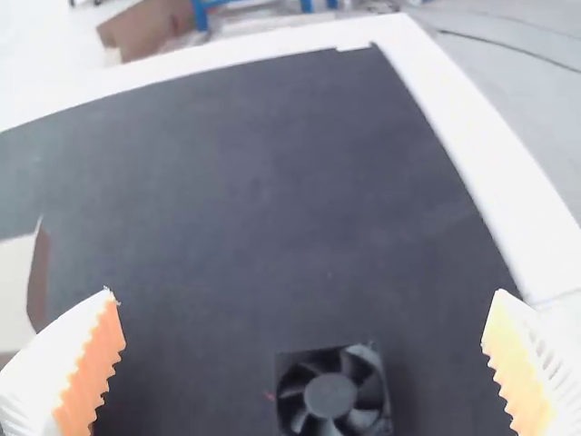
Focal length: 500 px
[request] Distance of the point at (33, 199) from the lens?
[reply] About 0.68 m
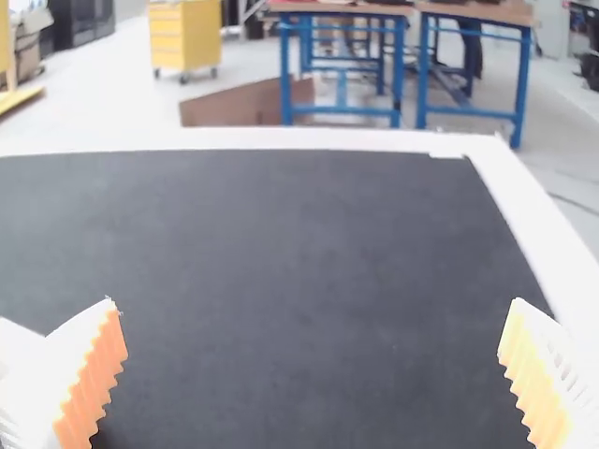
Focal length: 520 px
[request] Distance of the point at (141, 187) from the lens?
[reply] About 0.79 m
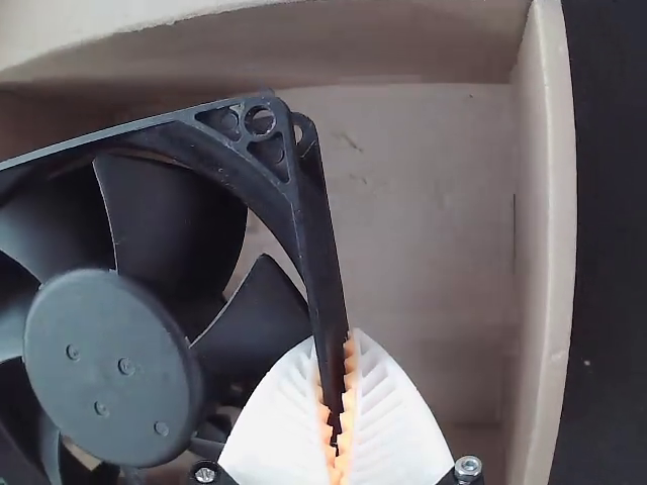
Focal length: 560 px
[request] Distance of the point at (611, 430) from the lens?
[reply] About 0.18 m
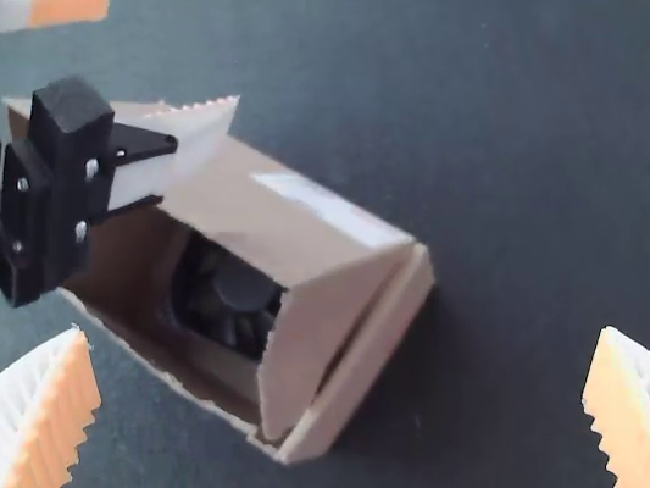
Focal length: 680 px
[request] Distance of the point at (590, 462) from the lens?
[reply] About 0.35 m
